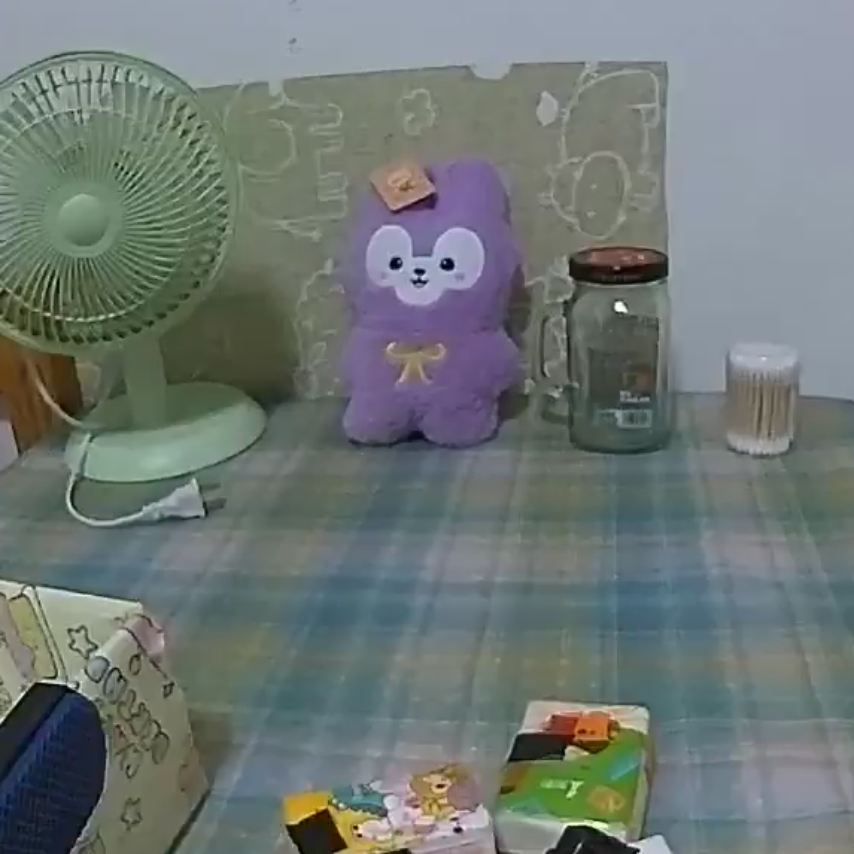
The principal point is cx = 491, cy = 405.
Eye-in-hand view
What is the camera-relative position of the green desk fan, in cm, with the axes x right, y down, z forward?
=> (-26.5, -16.4, 55.0)
In the camera's frame, with x right, y down, z forward, what is the (x, y, z) position of the purple plush toy in cm?
=> (-4.0, -11.5, 67.4)
